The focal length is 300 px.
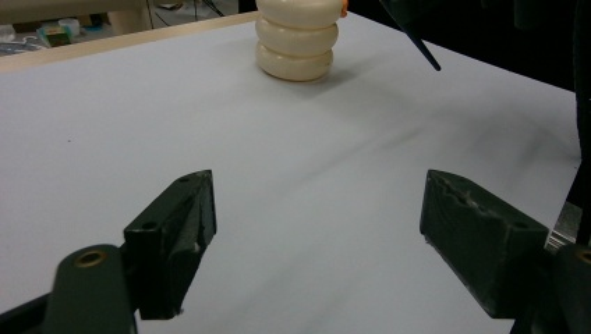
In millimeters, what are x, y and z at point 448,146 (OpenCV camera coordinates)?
(161, -22, 319)

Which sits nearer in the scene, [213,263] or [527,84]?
[213,263]

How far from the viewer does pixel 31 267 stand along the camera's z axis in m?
0.180

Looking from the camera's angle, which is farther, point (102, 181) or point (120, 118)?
point (120, 118)

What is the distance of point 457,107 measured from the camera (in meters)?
0.382

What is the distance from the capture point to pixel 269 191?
24.7 centimetres

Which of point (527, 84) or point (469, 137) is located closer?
point (469, 137)

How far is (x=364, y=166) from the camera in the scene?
0.928 feet

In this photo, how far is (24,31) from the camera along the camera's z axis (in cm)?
175.3

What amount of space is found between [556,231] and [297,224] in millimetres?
219

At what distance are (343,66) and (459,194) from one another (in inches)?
15.19

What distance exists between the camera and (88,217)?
0.209 m

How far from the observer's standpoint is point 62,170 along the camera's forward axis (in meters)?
0.238

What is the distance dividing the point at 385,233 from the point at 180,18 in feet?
7.998

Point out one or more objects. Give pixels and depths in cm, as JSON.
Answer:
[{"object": "cup", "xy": [297, 42], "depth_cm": 34.3}]

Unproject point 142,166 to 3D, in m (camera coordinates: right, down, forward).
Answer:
(-0.128, -0.001, 0.252)

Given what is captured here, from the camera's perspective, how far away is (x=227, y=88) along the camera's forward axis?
35.7 centimetres

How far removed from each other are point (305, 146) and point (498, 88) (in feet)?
1.086
